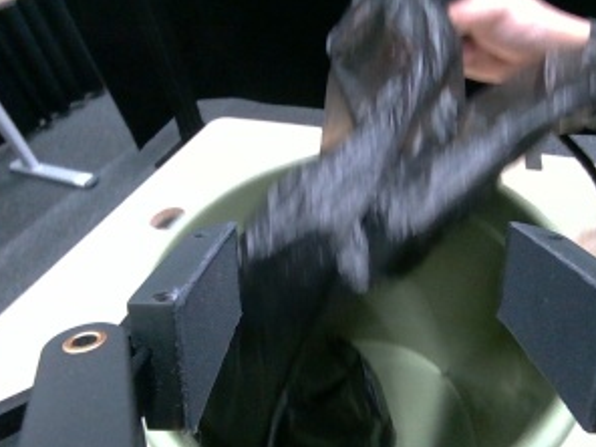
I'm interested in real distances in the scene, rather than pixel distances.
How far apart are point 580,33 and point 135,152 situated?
1.969m

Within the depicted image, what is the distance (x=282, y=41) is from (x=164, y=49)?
0.420 meters

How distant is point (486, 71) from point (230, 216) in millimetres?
223

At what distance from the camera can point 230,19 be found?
1442mm

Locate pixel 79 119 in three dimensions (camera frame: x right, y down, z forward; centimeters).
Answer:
(-113.7, -54.4, 235.8)

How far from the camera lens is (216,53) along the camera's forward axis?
62.13 inches

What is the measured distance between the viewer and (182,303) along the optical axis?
71mm

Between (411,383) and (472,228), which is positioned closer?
(472,228)

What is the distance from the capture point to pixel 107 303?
0.487 m

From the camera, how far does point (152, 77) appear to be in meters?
1.580

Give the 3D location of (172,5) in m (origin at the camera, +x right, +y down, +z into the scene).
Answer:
(-0.425, -0.744, 1.506)

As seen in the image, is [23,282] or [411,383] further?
[23,282]

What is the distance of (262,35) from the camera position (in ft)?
4.692

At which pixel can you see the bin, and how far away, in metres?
(468, 282), 0.290 metres

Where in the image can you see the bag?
(389, 170)

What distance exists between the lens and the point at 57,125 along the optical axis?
2.342 meters

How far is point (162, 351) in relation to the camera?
7.1 centimetres

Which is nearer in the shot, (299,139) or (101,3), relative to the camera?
(299,139)

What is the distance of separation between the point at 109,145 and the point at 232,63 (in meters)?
0.857
